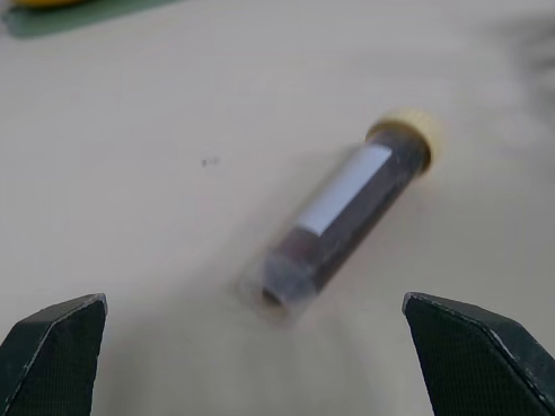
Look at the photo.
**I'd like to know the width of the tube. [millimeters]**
About 27 millimeters across.

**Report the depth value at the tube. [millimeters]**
About 178 millimeters.

